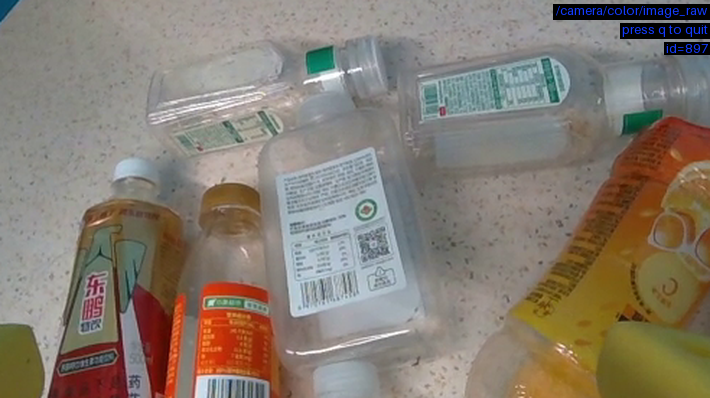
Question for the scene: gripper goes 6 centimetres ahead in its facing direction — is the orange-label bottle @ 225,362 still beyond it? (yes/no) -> Yes
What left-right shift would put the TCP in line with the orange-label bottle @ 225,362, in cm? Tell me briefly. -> 4.2 centimetres left, roughly.
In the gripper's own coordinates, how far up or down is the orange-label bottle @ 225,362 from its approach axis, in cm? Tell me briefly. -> Should be 14.4 centimetres down.
